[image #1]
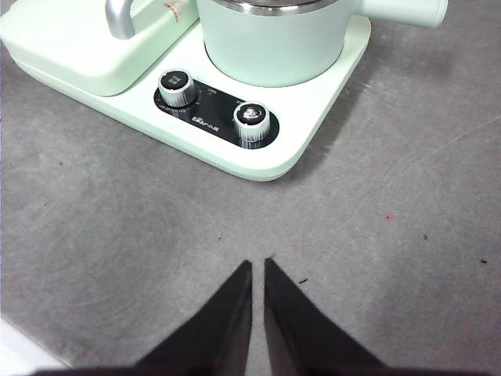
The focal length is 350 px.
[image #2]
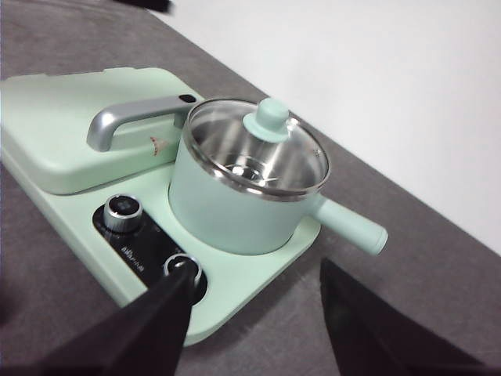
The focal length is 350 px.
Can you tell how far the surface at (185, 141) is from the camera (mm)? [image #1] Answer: approx. 337 mm
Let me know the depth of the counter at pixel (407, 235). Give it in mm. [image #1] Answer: approx. 335 mm
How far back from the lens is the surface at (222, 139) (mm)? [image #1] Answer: approx. 328 mm
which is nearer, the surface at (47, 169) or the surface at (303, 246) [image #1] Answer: the surface at (303, 246)
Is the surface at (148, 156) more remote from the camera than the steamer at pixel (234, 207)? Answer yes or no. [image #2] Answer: yes
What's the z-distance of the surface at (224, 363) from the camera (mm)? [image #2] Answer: approx. 330 mm
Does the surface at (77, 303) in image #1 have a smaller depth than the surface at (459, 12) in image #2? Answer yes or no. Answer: yes
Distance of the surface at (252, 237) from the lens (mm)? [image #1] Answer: approx. 339 mm
